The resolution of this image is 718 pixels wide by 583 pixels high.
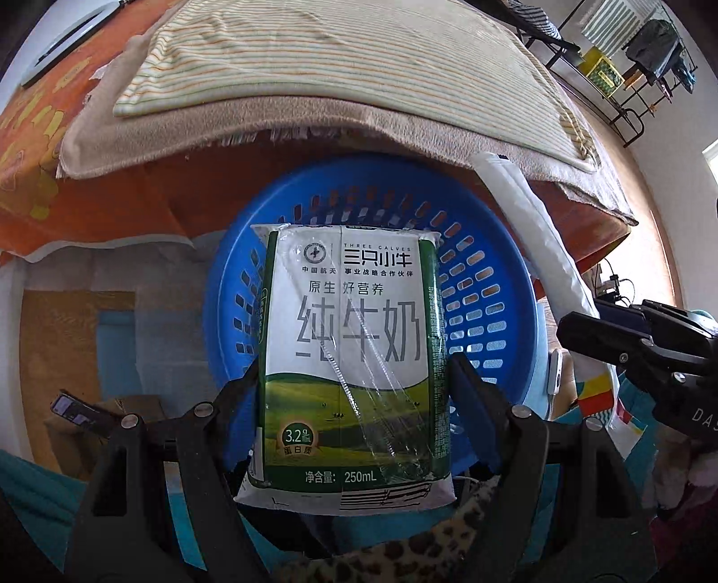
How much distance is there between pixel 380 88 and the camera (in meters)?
0.147

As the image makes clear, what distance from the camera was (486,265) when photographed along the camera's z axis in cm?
23.8

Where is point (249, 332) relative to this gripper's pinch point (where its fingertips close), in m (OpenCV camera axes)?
(-0.092, 0.007, 0.086)

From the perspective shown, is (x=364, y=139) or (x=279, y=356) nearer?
(x=279, y=356)

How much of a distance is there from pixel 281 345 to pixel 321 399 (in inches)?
0.93

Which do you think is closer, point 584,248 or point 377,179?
point 377,179

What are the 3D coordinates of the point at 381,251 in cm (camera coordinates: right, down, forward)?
(0.9, -1.3, 11.3)

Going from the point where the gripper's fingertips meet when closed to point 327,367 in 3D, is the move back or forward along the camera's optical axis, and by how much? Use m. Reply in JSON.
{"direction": "back", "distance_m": 0.036}

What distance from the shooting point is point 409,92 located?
154mm

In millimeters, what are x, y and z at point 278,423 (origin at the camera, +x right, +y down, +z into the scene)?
(-28, 49, 84)

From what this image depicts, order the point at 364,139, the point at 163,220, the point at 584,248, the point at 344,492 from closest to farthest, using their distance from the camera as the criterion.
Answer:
1. the point at 344,492
2. the point at 364,139
3. the point at 163,220
4. the point at 584,248

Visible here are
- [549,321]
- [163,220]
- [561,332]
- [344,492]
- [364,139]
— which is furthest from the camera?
[549,321]

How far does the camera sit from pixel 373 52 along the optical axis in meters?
0.161

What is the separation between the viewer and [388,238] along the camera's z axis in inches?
4.56

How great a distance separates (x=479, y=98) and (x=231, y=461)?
0.894 ft

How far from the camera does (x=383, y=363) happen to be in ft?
0.318

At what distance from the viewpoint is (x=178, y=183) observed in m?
0.168

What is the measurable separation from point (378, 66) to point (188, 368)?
1.424 ft

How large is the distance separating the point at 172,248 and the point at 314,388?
1.272 feet

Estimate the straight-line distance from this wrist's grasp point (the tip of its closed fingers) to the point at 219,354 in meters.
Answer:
0.079

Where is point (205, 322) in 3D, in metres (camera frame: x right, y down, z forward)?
(-0.088, 0.023, 0.140)

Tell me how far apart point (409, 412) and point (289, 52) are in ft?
0.735

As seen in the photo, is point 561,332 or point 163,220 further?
point 163,220

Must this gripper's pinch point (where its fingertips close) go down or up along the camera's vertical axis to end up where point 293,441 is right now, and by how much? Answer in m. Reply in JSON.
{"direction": "down", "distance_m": 0.020}

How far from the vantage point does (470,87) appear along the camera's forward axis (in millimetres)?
180

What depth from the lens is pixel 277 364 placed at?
0.092m

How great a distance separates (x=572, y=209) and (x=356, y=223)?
239 millimetres
